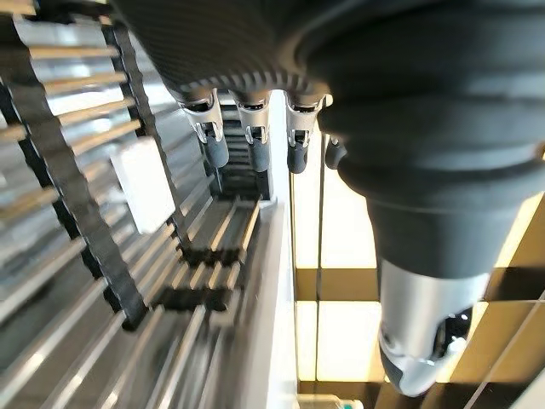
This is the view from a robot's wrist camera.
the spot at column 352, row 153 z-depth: 6.2 centimeters
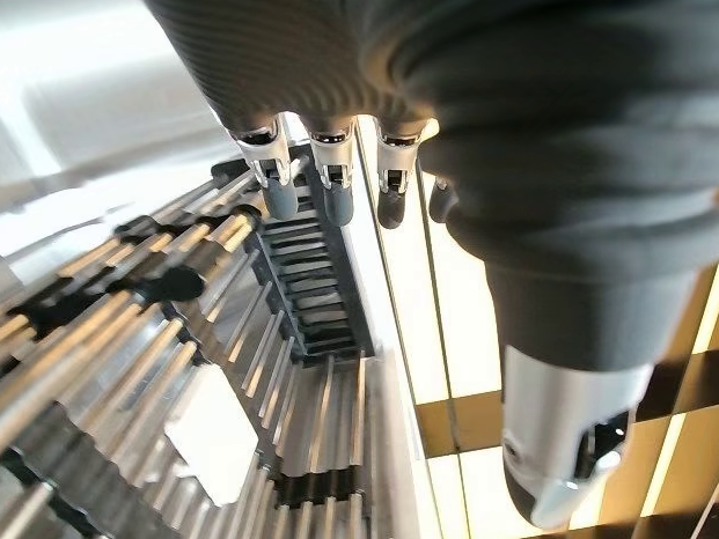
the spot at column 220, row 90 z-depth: 9.1 centimeters
